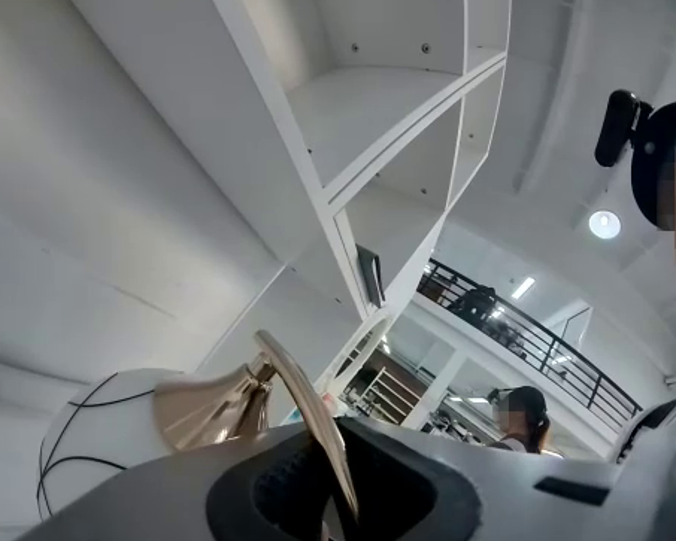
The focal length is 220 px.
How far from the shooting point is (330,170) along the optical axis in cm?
19.2

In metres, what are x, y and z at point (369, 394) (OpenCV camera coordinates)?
(0.752, 2.884, 4.730)

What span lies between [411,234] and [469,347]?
3.57 metres

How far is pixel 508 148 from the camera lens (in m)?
3.81

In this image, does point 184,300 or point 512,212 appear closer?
point 184,300

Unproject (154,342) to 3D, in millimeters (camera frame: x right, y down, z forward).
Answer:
(-348, 124, 339)

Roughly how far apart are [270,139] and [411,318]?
395.2 centimetres

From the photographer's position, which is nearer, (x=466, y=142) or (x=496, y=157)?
(x=466, y=142)

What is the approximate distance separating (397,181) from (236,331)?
51.6cm

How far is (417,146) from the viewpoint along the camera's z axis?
0.42 meters

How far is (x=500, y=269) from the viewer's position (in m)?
5.09

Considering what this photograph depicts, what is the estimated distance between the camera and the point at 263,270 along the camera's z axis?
49.2 cm

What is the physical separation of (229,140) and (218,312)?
14.43 inches

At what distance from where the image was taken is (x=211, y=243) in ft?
1.21

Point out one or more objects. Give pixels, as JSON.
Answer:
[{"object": "cone", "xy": [206, 409]}]

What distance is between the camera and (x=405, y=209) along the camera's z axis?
0.52 m

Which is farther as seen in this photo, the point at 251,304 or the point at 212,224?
the point at 251,304

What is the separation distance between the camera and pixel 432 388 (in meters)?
3.05
